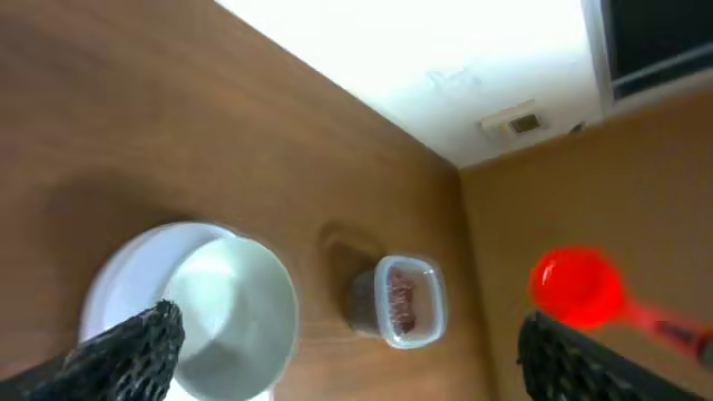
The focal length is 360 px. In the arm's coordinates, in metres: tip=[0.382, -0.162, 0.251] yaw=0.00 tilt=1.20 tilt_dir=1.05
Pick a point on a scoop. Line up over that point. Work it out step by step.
Scoop: pixel (577, 290)
Going straight down, the gripper lands at: (40, 361)
Error right in the picture: about 0.225 m
Error up in the picture: about 0.051 m
Picture right, in the arm's axes = (cos(yaw), sin(yaw)) = (cos(0.00), sin(0.00)) = (1.000, 0.000)
Picture up, in the arm's axes = (-sin(yaw), cos(yaw)) = (0.000, 1.000)
Move = error right * picture right + error up * picture up = 0.225 * (1.000, 0.000) + 0.051 * (0.000, 1.000) = (0.225, 0.051) m
New position = tip + move = (0.382, -0.162) + (0.225, 0.051) = (0.607, -0.111) m
Length of the move = sqrt(0.225^2 + 0.051^2) = 0.231 m
Already lined up (within 0.02 m)? 0.231 >= 0.02, so no
